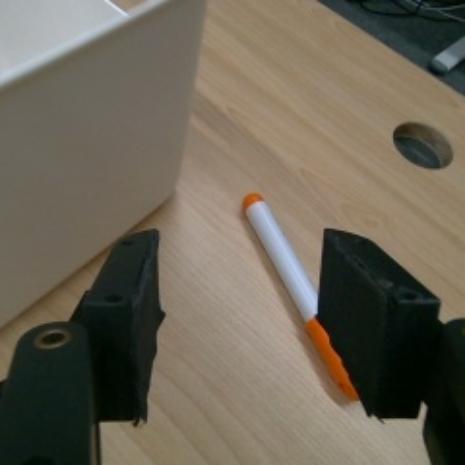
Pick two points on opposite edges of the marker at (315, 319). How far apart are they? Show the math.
Physical size ≈ 13.3 cm
Endpoints: (249, 194), (357, 398)
Size in pixels = sqrt((357 - 249)^2 + (398 - 194)^2) = 231 px
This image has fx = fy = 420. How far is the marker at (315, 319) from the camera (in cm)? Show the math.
Depth = focal length * physical size / size in pixels = 420 * 13.3 / 231 = 24.2 cm
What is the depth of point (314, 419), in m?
0.22
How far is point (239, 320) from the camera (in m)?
0.24
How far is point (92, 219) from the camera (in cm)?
20.7
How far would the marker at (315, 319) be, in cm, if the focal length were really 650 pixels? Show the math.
Depth = focal length * physical size / size in pixels = 650 * 13.3 / 231 = 37.4 cm
